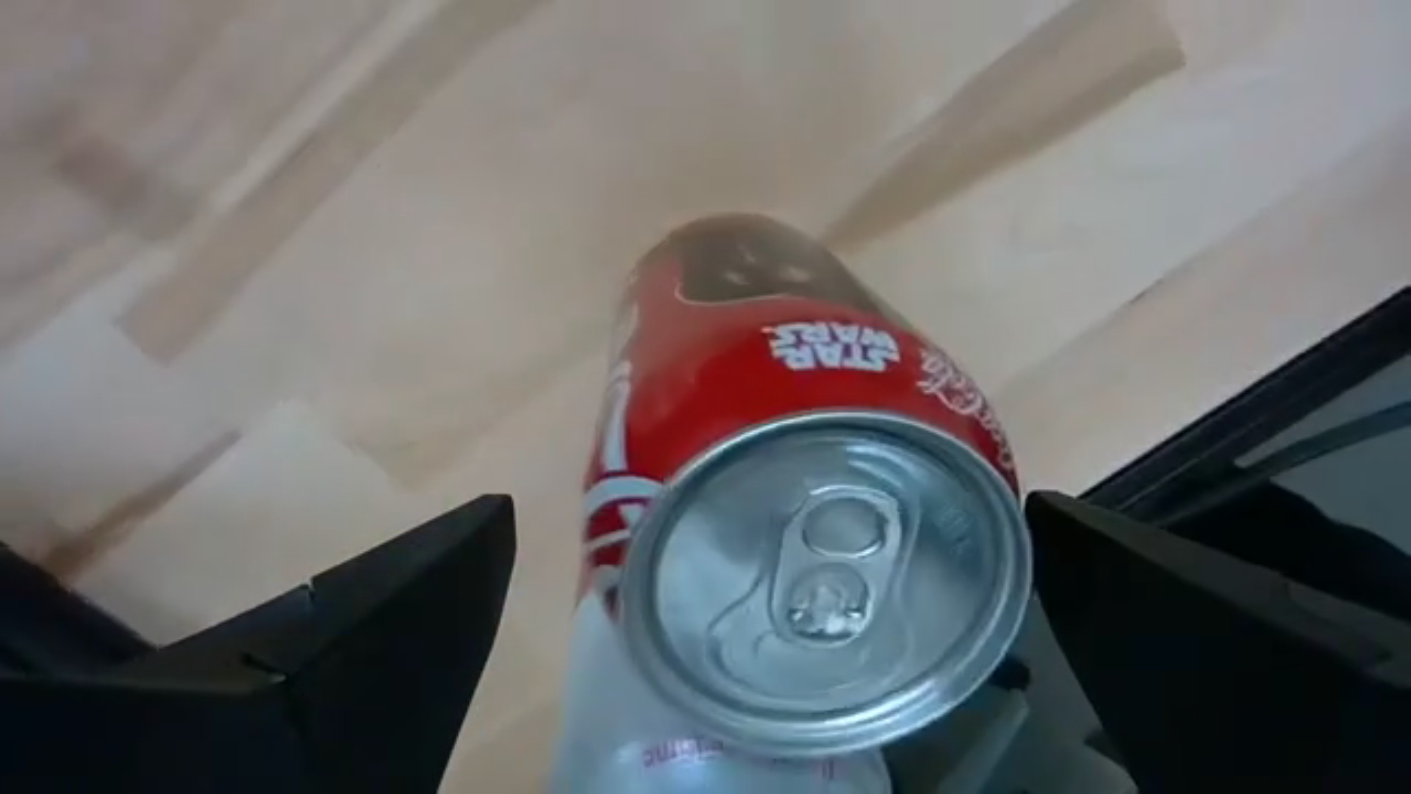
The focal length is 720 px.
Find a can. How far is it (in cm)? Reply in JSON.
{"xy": [805, 537], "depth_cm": 9.1}
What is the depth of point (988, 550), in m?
0.094
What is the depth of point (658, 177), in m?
0.188
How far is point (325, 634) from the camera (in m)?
0.064
